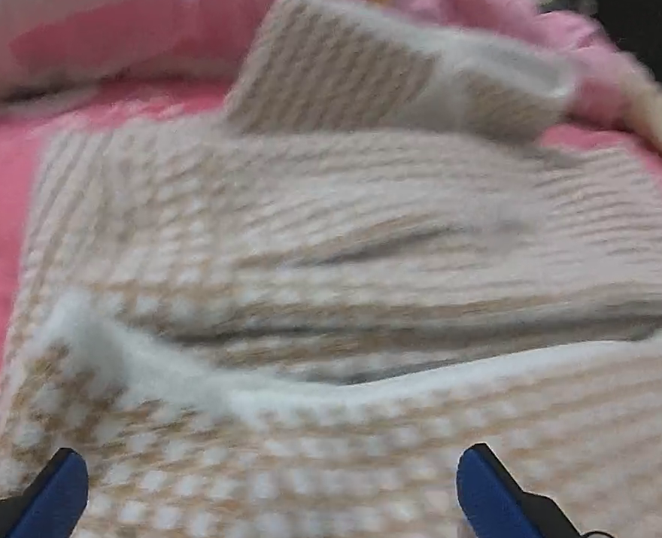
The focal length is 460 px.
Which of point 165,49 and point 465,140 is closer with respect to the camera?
point 465,140

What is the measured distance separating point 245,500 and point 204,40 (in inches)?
17.10

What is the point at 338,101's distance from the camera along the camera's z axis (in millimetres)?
308

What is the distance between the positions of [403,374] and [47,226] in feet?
0.574

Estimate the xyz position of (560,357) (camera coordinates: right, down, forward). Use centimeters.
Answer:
(9.5, 3.3, 17.2)

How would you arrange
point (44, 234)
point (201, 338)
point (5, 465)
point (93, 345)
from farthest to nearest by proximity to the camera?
point (44, 234) > point (201, 338) > point (93, 345) > point (5, 465)

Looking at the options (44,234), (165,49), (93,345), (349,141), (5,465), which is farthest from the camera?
(165,49)

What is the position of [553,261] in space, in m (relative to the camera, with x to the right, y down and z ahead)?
(0.113, -0.007, 0.218)

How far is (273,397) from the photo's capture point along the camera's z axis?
0.149 meters

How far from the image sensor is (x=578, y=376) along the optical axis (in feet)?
0.544

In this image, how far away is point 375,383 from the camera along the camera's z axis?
0.161 metres

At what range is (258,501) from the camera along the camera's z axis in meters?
0.122

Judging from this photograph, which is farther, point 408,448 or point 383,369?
point 383,369

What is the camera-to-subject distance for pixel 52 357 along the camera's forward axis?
121mm

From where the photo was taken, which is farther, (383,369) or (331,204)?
(331,204)

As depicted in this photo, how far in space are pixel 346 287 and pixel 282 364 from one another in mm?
37

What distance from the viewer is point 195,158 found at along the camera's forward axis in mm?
221

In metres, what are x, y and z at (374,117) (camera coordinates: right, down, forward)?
(0.032, -0.107, 0.314)

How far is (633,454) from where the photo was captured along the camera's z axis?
0.150 meters

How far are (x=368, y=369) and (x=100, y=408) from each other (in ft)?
0.311

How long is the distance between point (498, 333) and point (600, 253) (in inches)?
4.67

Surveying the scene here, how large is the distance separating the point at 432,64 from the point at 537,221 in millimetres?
123

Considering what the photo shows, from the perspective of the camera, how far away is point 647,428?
0.159 metres
